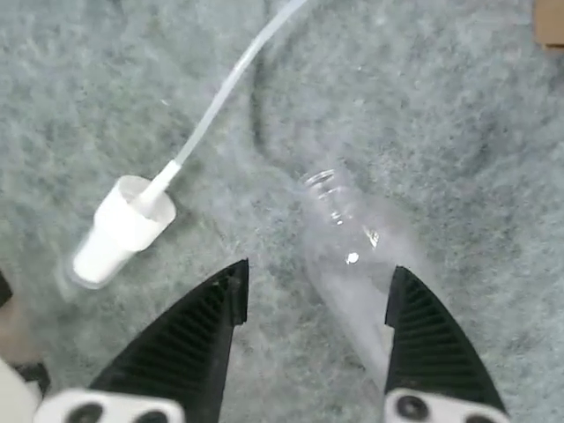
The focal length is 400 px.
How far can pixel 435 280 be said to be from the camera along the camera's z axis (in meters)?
0.180

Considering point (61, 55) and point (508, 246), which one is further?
point (508, 246)

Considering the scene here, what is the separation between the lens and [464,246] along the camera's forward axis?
0.572 ft

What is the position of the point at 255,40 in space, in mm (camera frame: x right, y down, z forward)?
(-12, -60, 138)

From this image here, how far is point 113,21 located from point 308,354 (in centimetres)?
16.0

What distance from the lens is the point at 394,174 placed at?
6.32 inches

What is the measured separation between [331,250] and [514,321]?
3.87 inches

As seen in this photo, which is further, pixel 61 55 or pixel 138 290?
pixel 138 290

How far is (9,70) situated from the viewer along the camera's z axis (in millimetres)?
135

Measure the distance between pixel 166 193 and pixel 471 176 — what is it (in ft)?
0.404

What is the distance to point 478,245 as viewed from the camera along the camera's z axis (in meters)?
0.174

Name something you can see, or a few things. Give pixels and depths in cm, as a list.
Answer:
- uncapped bottle (353, 255): 17.3 cm
- desk (107, 78): 13.9 cm

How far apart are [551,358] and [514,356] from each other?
20 millimetres

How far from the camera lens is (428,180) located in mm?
162

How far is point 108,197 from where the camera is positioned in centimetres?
14.0

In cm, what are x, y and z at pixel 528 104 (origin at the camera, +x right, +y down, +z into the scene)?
(9.1, -4.1, 15.2)

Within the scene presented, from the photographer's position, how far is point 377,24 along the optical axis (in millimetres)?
140
